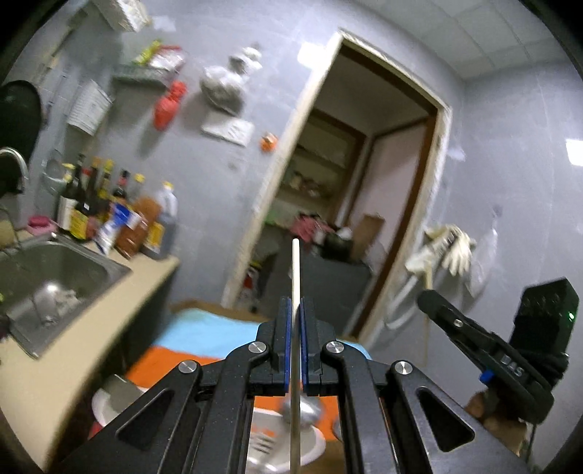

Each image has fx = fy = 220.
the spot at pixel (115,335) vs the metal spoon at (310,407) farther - the spot at pixel (115,335)
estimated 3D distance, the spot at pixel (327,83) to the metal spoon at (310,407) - 229 cm
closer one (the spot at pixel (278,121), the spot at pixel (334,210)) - the spot at pixel (278,121)
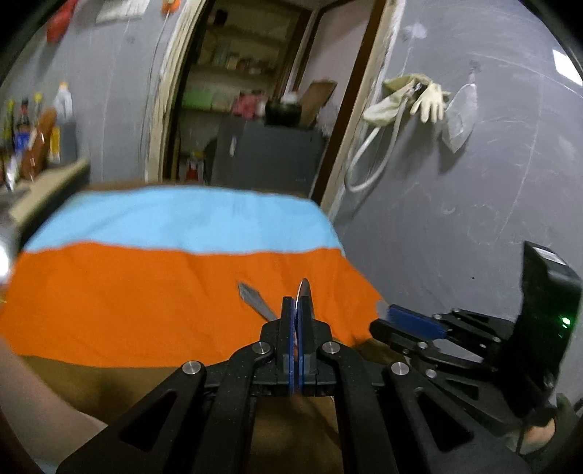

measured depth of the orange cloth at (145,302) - 17 cm
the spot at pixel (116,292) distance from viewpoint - 16 cm
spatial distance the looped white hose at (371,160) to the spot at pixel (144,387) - 97 cm
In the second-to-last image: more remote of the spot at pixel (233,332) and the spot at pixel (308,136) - the spot at pixel (308,136)
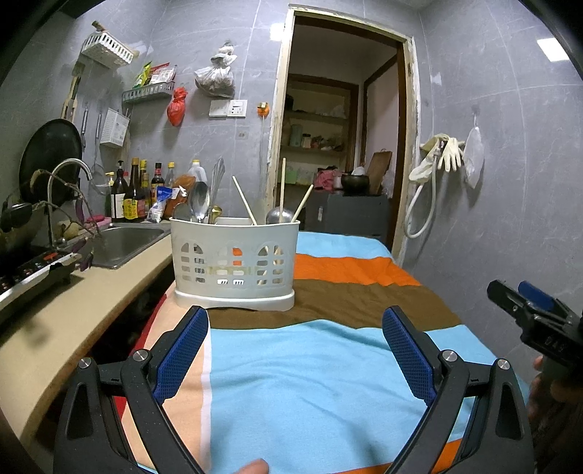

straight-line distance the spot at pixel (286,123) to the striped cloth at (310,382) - 236 cm
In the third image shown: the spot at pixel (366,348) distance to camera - 23 cm
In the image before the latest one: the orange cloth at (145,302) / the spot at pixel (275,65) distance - 213 cm
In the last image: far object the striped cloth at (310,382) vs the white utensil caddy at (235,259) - the white utensil caddy
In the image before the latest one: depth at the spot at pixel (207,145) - 146 cm
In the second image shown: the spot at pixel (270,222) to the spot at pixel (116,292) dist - 25 cm
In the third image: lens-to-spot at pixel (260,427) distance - 13 cm
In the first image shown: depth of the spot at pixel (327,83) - 169 cm
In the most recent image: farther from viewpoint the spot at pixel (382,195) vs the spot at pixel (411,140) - the spot at pixel (382,195)
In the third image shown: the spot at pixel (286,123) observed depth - 208 cm
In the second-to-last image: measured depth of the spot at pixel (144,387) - 11 cm
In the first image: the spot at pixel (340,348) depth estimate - 8 cm
